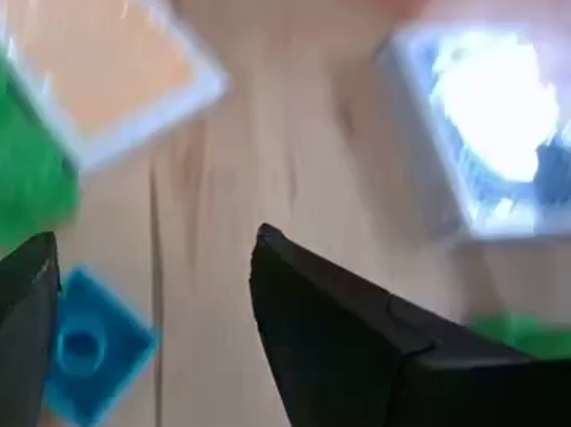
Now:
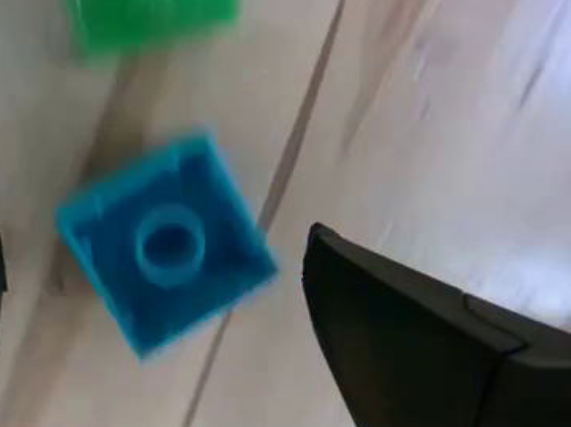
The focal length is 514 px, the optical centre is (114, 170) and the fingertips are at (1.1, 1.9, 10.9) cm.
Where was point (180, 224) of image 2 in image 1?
[86, 329]
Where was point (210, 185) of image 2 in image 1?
[97, 296]
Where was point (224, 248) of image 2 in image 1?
[126, 337]
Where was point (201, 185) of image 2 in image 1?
[90, 300]
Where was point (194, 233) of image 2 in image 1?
[98, 332]
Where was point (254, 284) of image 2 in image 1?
[142, 353]
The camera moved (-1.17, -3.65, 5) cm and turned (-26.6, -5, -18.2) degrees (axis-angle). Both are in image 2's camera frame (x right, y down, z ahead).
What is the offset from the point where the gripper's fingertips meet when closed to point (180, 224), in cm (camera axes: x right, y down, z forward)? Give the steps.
In image 1: (86, 329)
Lens distortion: small
Without the rotation = (86, 329) rotated by (26.6, 5, 18.2) degrees = (122, 79)
Shift in y = 79 − 224 = -145 px
Pixels from centre = 79 − 170 = -91 px
Depth = (focal length × move down − pixels from centre × move ahead) ÷ shift = (514 × (-3.65) − (-91) × 5) ÷ (-145) = (-1876.1 − (-455)) ÷ (-145) = -1421.1 ÷ (-145) = 9.8 cm
Right of the camera = (x − centre x) × depth ÷ focal length = (180 − 114) × 9.8 ÷ 514 = 1.3 cm
Down from the camera = (y − centre y) × depth ÷ focal length = (224 − 170) × 9.8 ÷ 514 = 1.0 cm
Offset = (right, down, depth) − fingertips = (1.3, 1.0, 9.8) − (1.1, 1.9, 10.9) = (0.2, -0.9, -1.1) cm
Between the fingers? maybe
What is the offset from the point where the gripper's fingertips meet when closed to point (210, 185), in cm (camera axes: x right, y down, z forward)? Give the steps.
In image 1: (97, 296)
Lens distortion: small
Without the rotation = (97, 296) rotated by (26.6, 5, 18.2) degrees = (142, 52)
Shift in y = 52 − 185 = -133 px
Pixels from centre = 52 − 170 = -118 px
Depth = (focal length × move down − pixels from centre × move ahead) ÷ shift = (514 × (-3.65) − (-118) × 5) ÷ (-133) = (-1876.1 − (-590)) ÷ (-133) = -1286.1 ÷ (-133) = 9.7 cm
Right of the camera = (x − centre x) × depth ÷ focal length = (210 − 114) × 9.7 ÷ 514 = 1.8 cm
Down from the camera = (y − centre y) × depth ÷ focal length = (185 − 170) × 9.7 ÷ 514 = 0.3 cm
Offset = (right, down, depth) − fingertips = (1.8, 0.3, 9.7) − (1.1, 1.9, 10.9) = (0.7, -1.6, -1.2) cm
Between the fingers? no
